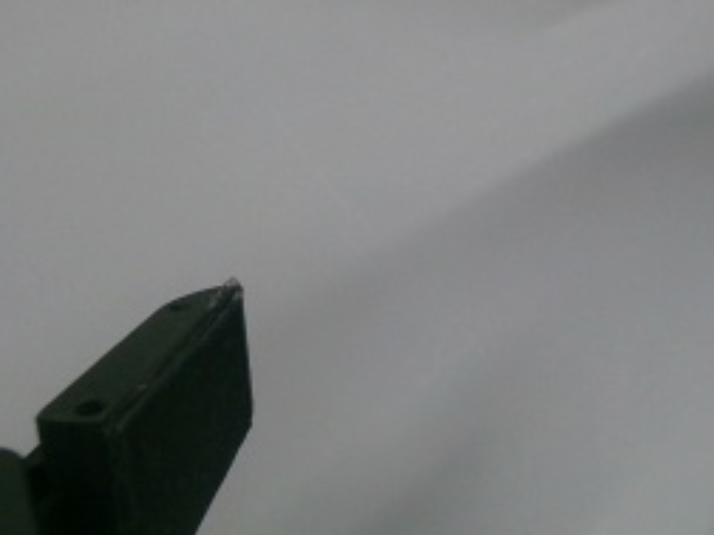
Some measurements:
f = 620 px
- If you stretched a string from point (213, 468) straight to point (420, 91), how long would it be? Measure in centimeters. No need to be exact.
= 23
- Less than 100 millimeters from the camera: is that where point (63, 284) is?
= no
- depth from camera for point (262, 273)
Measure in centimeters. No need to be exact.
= 21
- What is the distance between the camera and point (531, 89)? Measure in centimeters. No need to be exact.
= 28
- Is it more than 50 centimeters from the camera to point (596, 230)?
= no
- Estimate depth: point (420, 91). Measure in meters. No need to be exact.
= 0.28
